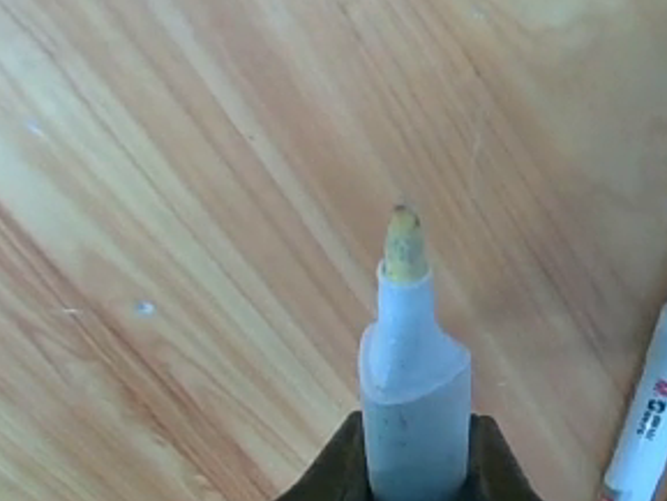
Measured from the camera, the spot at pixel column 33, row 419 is 199 mm away.
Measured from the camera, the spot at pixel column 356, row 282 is 156 mm away.
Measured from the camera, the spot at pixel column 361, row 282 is 156 mm away.
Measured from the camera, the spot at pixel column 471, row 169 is 137 mm away.
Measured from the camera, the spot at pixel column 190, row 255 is 160 mm away.
